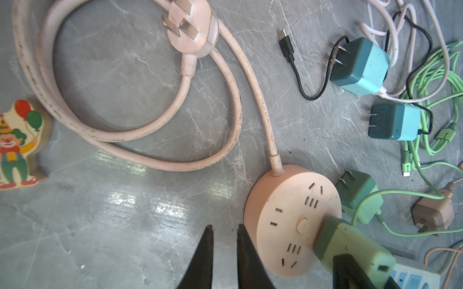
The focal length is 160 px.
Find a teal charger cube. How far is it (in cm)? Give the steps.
Pixel: (359, 75)
Endpoints: (337, 57), (385, 74)
Apparent size = sqrt((385 - 337)**2 + (74 - 57)**2) = 51 px
True size ~ 5.2 cm
Distance from the camera = focal length * true size / apparent size = 160 * 5.2 / 51 = 16.3 cm
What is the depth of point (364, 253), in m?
0.124
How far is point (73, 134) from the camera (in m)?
0.122
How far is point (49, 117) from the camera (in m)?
0.115
